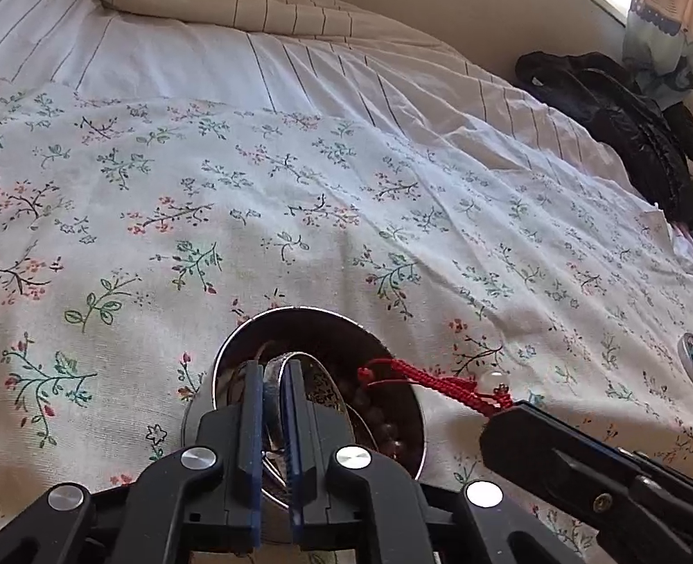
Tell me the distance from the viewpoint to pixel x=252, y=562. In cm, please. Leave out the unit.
14.6
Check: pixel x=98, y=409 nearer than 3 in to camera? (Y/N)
N
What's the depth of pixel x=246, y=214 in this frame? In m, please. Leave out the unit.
0.278
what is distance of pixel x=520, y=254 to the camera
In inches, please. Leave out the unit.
14.7
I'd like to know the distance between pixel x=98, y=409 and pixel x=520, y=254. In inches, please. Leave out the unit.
13.9
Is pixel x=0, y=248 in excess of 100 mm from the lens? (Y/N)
Y
